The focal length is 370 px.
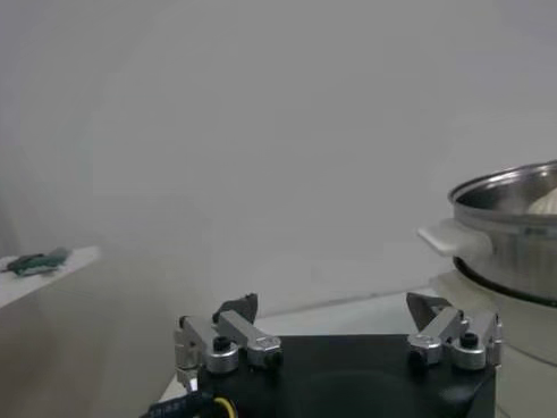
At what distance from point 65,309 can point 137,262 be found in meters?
0.187

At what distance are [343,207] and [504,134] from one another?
31.2 centimetres

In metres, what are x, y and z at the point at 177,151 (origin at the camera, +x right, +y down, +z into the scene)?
(-0.180, -0.103, 0.695)

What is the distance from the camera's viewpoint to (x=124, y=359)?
31.04 inches

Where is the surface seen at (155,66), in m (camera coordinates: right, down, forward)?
(-0.211, -0.247, 0.670)

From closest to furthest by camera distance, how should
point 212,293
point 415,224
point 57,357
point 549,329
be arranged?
point 549,329
point 415,224
point 212,293
point 57,357

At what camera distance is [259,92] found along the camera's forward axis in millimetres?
658

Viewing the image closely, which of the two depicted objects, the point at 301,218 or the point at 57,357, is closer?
the point at 301,218

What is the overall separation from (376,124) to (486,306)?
0.404m

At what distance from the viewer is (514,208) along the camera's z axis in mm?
457

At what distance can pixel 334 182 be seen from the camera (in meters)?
0.672

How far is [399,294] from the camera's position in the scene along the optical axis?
2.225 ft

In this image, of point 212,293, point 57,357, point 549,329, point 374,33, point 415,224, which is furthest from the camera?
point 57,357

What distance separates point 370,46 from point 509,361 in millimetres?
518

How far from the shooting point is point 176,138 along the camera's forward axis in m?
0.690

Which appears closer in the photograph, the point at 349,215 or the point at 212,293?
the point at 349,215

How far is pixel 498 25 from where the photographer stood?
0.591m

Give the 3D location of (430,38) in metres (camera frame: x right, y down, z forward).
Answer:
(0.257, -0.289, 0.608)

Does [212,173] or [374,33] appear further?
[212,173]

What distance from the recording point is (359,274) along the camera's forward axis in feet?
2.291

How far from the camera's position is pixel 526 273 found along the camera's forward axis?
0.275 m

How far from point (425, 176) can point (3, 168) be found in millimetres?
780

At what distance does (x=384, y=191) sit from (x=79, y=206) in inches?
22.44
